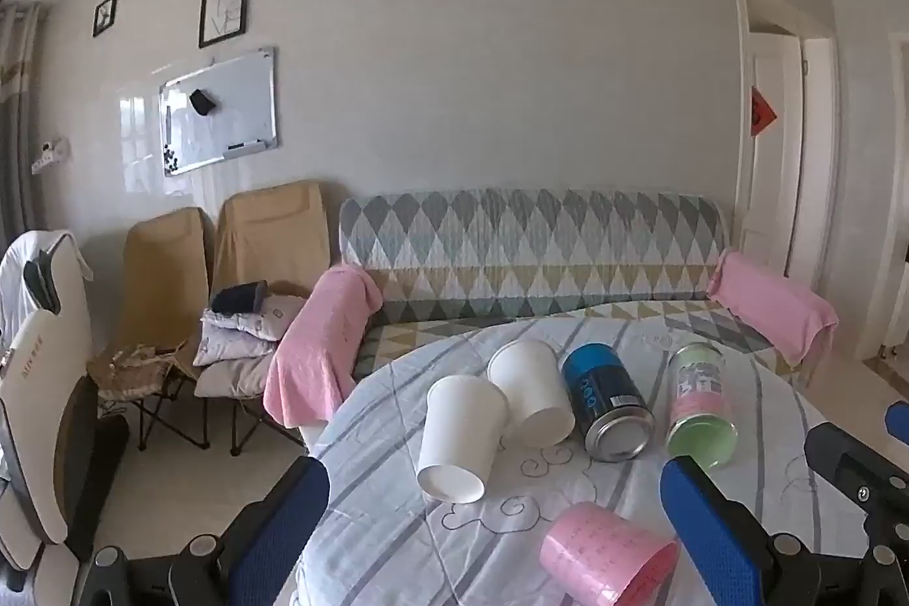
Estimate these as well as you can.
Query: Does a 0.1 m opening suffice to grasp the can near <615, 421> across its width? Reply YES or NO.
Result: YES
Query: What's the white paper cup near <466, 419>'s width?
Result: 0.059 m
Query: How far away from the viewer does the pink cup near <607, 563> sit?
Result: 0.196 m
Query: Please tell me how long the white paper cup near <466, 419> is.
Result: 0.105 m
